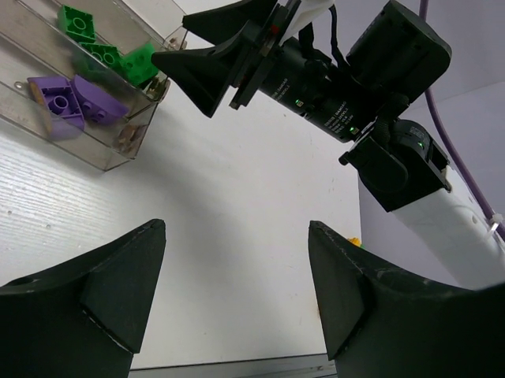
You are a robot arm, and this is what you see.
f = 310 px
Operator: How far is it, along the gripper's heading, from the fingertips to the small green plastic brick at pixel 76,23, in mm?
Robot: Approx. 281 millimeters.
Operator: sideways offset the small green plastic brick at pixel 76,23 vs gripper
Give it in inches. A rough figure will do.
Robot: 7 inches to the left or so.
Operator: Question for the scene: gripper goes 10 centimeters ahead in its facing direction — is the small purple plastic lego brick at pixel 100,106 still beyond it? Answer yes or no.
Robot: Yes
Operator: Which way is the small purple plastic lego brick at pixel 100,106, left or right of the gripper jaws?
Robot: Left!
